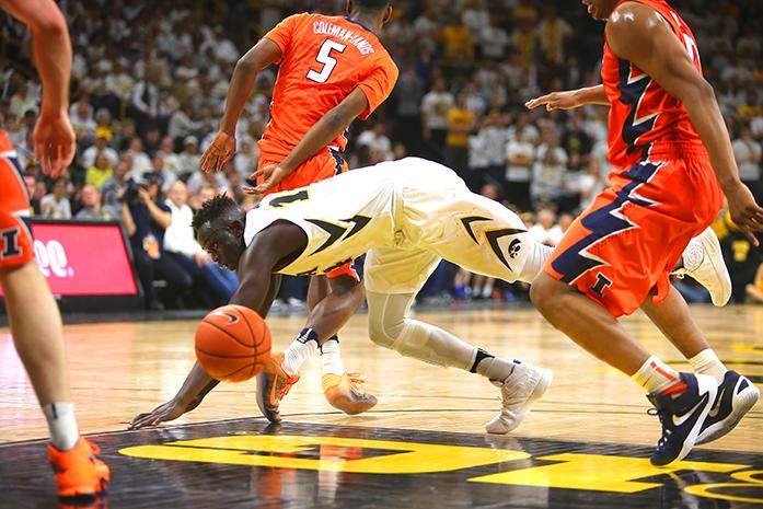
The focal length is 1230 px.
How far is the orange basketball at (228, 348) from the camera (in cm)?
471.5
